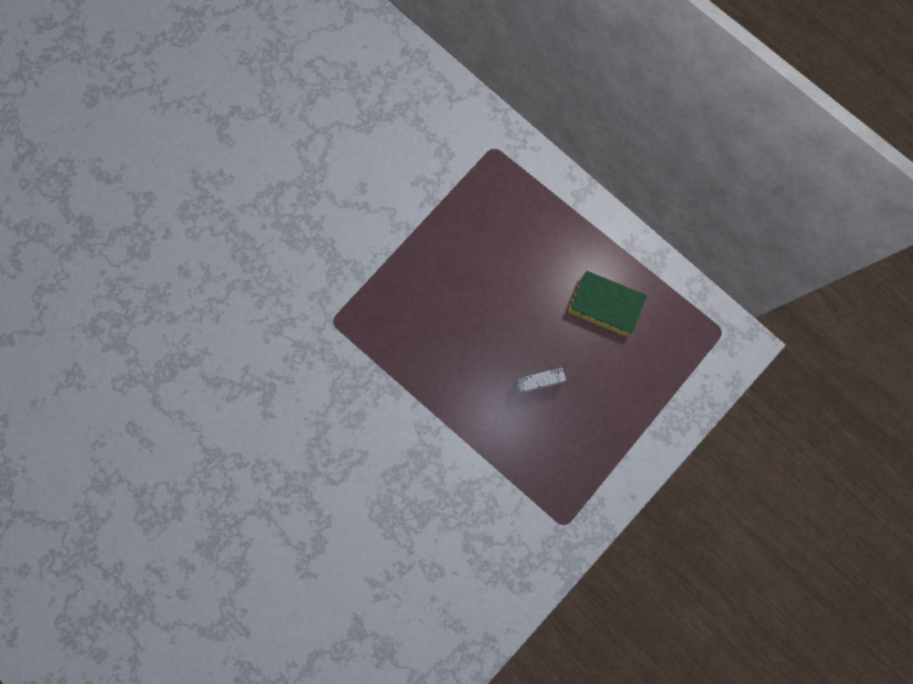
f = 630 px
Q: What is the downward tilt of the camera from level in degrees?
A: 80°
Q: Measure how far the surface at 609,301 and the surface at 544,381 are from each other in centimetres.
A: 16.8 centimeters
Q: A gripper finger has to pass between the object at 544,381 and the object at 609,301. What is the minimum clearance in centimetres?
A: 9.4 centimeters
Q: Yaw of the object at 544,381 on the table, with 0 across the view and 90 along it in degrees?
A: 14°
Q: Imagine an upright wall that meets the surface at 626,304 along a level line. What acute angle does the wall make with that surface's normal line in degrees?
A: 0°
